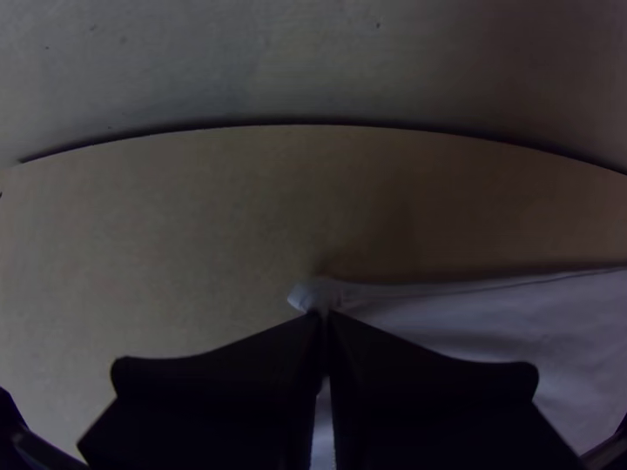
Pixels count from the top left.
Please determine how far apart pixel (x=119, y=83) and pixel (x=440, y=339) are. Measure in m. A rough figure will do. 0.22 metres
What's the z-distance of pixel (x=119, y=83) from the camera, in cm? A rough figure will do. 13 centimetres
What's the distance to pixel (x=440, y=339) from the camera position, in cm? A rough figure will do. 13 centimetres
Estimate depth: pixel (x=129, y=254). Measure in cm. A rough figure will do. 14 centimetres
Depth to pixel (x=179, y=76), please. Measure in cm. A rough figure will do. 14 centimetres
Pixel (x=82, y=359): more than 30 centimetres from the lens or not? no
